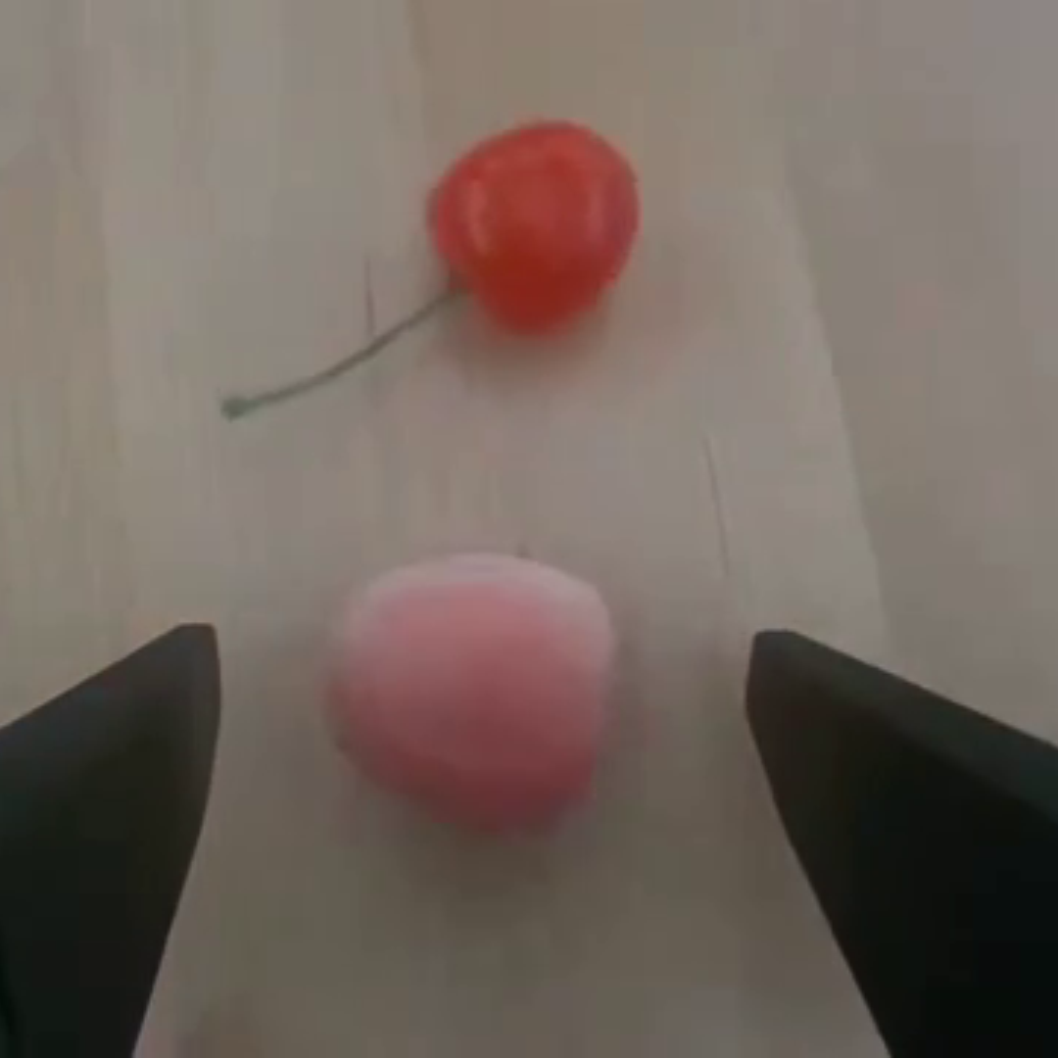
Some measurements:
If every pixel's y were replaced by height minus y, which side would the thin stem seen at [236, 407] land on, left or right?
left
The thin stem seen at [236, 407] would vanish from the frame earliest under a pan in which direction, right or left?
right
